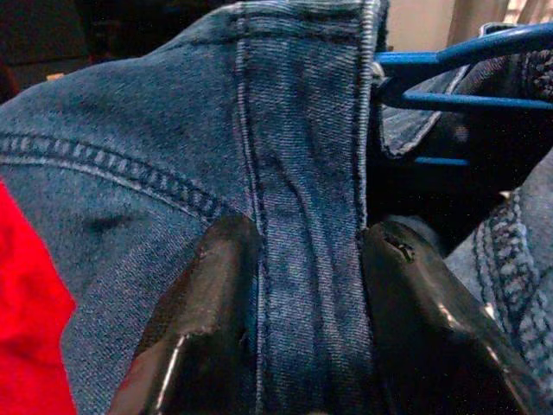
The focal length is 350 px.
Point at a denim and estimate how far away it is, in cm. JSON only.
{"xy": [243, 117], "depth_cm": 10.1}
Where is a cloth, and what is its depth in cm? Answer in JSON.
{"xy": [23, 303], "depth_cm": 24.2}
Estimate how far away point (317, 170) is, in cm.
10.1
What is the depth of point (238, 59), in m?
0.094
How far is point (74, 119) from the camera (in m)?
0.106
